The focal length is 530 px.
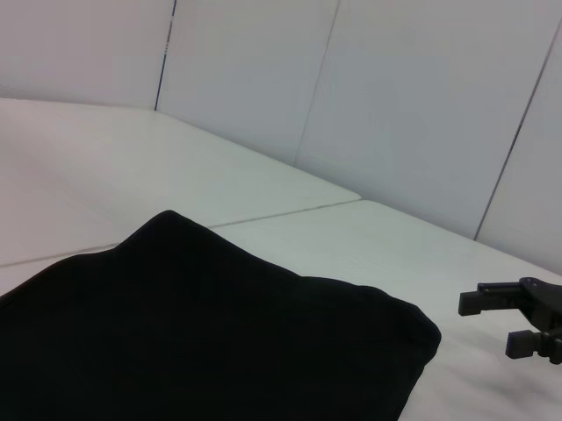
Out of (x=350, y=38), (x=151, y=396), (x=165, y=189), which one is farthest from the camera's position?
(x=350, y=38)

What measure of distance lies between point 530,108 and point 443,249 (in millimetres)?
248

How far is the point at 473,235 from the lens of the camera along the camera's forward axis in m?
0.864

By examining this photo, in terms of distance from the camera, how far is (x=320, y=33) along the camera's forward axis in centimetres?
96.2

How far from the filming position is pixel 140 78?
3.725 ft

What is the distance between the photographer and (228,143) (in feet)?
3.600

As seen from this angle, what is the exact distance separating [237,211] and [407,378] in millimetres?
345

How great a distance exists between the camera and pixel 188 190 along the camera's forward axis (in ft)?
2.383

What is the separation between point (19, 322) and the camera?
353 mm

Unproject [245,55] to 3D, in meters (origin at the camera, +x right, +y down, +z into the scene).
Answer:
(-0.059, -0.310, 1.056)

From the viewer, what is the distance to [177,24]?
1.131m

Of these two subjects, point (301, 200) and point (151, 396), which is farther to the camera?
point (301, 200)

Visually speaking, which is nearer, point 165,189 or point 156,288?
point 156,288

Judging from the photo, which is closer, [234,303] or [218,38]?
[234,303]

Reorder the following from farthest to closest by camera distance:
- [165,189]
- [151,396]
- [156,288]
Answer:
[165,189]
[156,288]
[151,396]

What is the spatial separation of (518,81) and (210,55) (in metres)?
0.591

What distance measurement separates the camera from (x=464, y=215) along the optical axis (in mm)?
871

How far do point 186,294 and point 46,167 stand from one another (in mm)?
336

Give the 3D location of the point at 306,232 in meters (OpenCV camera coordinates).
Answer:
(0.039, 0.025, 0.685)

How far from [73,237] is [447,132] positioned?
61.1 centimetres

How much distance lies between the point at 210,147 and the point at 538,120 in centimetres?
55.1

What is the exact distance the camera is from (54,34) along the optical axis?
0.976 m

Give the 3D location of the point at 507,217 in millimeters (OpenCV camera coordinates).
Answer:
(360, 6, 836)
